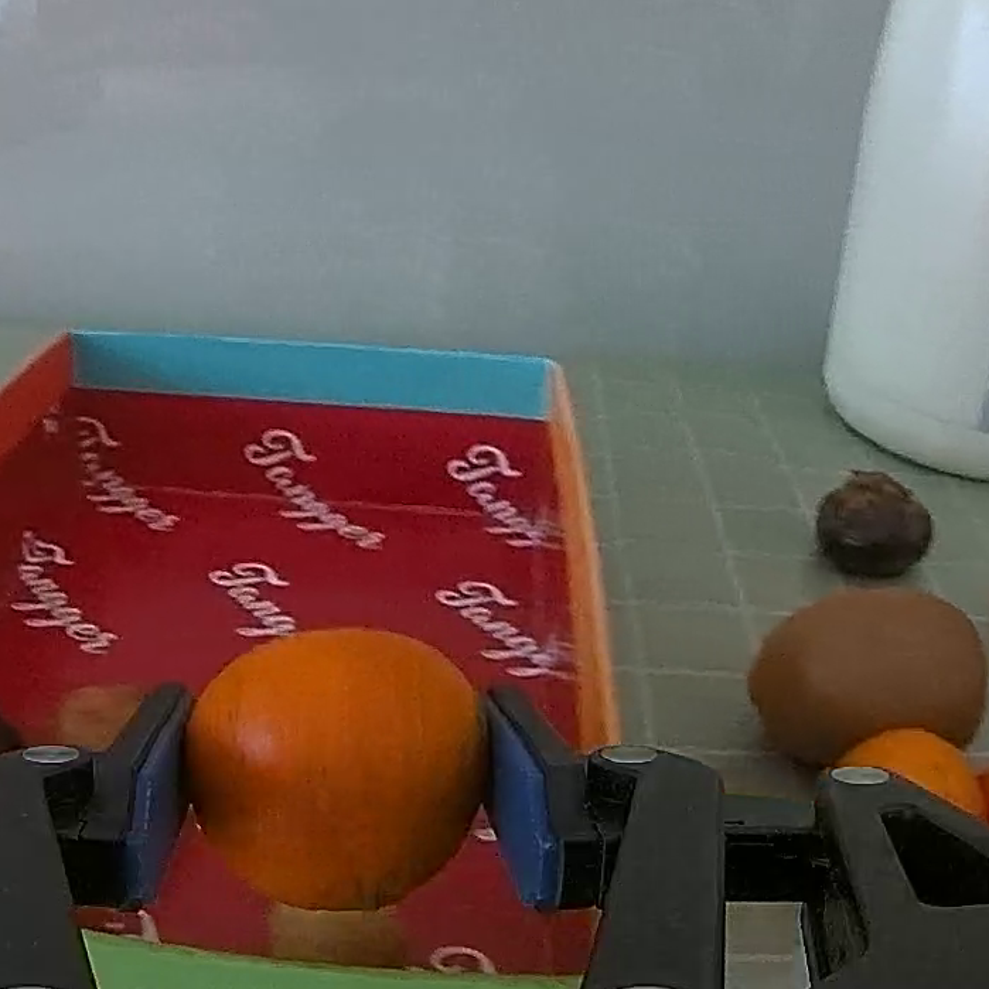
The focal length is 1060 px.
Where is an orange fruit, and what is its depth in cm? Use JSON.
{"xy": [336, 766], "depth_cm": 12.0}
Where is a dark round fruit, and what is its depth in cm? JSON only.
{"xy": [873, 525], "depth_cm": 31.8}
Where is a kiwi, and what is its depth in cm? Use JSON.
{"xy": [866, 674], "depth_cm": 22.3}
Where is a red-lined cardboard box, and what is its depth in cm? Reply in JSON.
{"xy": [311, 525], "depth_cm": 35.2}
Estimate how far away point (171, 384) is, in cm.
35.8
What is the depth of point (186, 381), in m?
0.358
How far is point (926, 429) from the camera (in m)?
0.386
